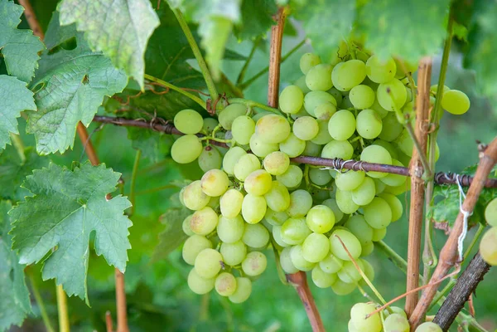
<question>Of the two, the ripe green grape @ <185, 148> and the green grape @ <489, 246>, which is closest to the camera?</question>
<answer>green grape</answer>
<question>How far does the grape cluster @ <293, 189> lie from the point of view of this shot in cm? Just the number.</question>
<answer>57.3</answer>
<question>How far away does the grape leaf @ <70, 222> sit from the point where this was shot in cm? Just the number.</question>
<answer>60.0</answer>
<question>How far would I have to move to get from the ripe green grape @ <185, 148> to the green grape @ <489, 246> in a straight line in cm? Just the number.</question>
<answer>24.8</answer>
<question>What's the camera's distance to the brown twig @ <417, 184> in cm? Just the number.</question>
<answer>49.2</answer>
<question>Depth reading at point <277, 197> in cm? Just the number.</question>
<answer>54.9</answer>
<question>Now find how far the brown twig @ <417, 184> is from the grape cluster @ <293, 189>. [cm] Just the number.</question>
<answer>11.1</answer>
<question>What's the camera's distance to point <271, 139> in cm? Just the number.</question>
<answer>54.5</answer>
